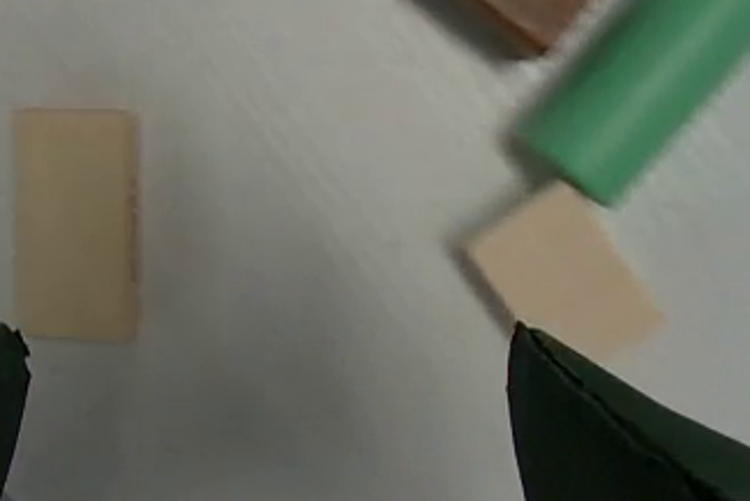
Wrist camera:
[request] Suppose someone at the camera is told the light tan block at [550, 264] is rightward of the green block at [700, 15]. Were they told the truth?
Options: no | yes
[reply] no
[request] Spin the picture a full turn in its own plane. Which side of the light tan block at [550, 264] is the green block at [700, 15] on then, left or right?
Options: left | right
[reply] right
